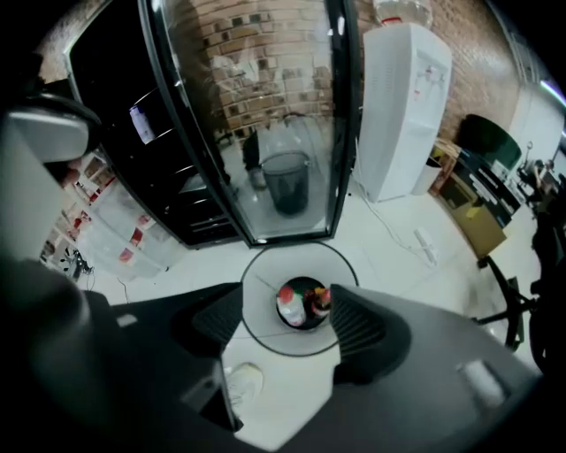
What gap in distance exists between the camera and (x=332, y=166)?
12.90 inches

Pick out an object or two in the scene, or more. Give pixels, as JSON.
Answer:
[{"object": "white water dispenser", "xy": [402, 106]}, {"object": "red cap", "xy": [286, 293]}]

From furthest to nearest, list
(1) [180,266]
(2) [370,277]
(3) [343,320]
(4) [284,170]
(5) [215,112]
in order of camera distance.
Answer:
(1) [180,266] > (2) [370,277] > (4) [284,170] > (5) [215,112] > (3) [343,320]

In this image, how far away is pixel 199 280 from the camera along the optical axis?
1.761 ft

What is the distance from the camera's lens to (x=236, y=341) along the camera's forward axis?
38.0cm

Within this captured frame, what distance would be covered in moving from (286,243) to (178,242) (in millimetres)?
682

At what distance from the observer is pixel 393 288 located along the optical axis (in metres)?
0.400

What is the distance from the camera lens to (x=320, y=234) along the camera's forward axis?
0.540m

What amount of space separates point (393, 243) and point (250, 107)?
0.718m

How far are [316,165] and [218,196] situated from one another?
0.278 metres

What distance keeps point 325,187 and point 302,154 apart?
12.8cm

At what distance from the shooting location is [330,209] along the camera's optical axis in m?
0.445

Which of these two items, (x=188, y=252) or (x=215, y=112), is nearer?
(x=215, y=112)

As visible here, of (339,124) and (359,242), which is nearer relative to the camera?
(339,124)

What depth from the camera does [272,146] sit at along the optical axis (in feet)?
0.954

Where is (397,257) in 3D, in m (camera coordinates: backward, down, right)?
(-0.466, 0.155, 0.487)

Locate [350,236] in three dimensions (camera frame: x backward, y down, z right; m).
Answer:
(-0.568, 0.067, 0.300)

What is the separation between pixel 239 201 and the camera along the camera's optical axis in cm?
40.0
